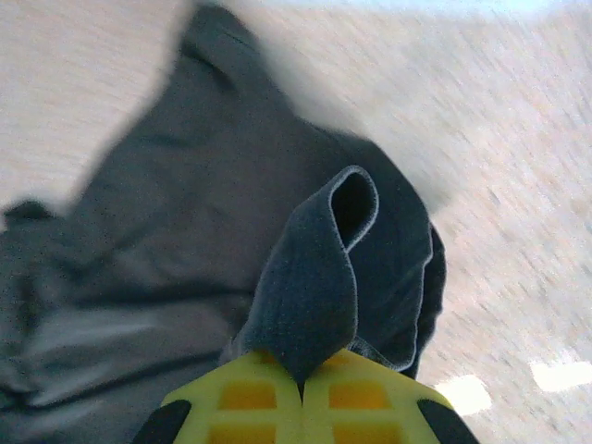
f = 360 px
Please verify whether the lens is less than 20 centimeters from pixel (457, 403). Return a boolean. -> False
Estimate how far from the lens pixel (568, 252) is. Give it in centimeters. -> 21.3 centimeters
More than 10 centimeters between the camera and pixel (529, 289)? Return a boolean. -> True
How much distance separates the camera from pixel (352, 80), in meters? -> 0.247 meters
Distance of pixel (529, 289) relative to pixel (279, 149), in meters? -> 0.189 meters
